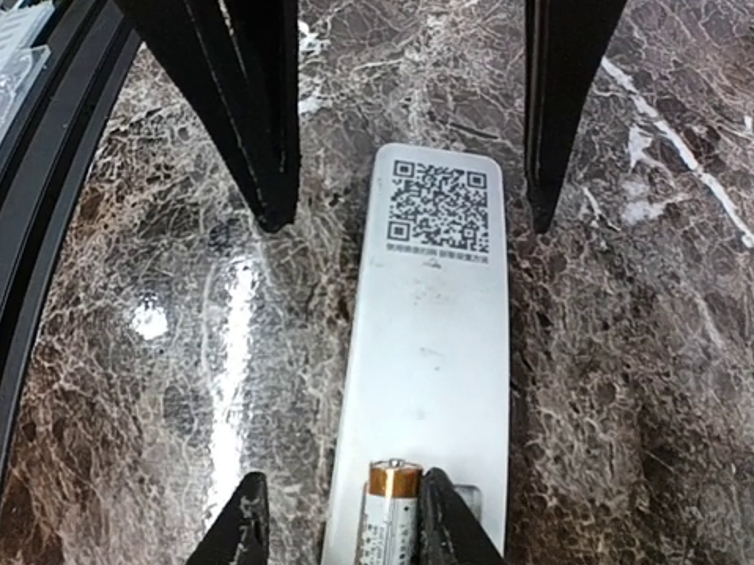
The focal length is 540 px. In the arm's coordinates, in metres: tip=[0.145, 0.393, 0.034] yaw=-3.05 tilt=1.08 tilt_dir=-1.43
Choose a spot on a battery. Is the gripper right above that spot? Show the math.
Battery: at (386, 540)
Going straight down, the gripper lands at: (347, 497)
Gap right in the picture ~ 0.008 m
Gap up in the picture ~ -0.010 m
Picture right, in the arm's axes = (cos(yaw), sin(yaw)) = (cos(-3.05), sin(-3.05)) = (-0.996, -0.091)
Picture up, in the arm's axes = (-sin(yaw), cos(yaw)) = (0.091, -0.996)
Move = gap right * picture right + gap up * picture up = 0.008 * (-0.996, -0.091) + (-0.010) * (0.091, -0.996) = (-0.009, 0.009) m
New position = tip + move = (0.145, 0.393) + (-0.009, 0.009) = (0.136, 0.402) m
Distance to move = sqrt((-0.009)**2 + 0.009**2) = 0.013 m
Lined up (within 0.02 m)? 0.013 < 0.02, so yes
